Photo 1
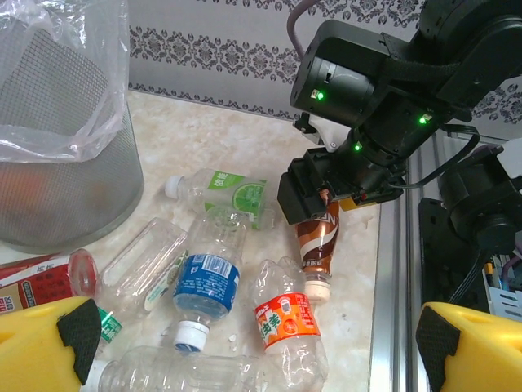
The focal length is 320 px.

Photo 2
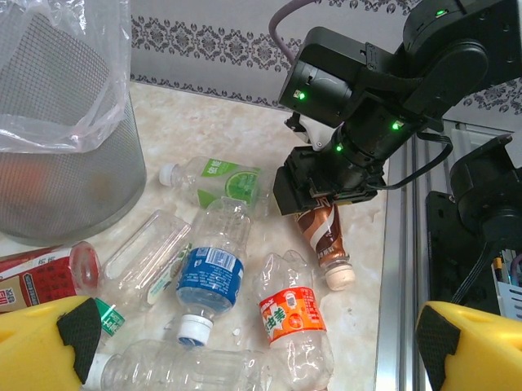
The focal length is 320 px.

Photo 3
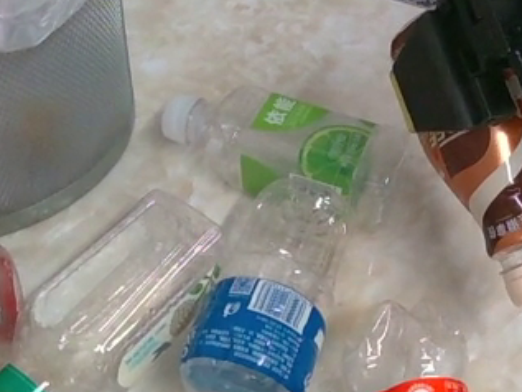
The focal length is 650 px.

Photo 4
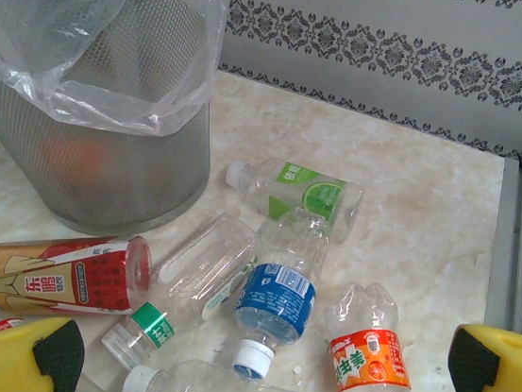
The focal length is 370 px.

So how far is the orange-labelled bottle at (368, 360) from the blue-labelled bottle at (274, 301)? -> 0.085 m
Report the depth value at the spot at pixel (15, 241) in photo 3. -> 0.422 m
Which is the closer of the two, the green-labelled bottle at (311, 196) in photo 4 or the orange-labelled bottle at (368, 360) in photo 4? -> the orange-labelled bottle
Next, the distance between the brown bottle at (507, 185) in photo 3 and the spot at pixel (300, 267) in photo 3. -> 0.114 m
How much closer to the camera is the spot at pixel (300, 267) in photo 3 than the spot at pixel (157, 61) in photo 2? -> 0.383 m
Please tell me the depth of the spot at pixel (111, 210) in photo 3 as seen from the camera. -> 0.437 m
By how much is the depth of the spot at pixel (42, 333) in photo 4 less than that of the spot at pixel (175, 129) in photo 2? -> 0.494 m
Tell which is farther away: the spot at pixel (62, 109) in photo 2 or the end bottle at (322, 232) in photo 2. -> the end bottle at (322, 232) in photo 2
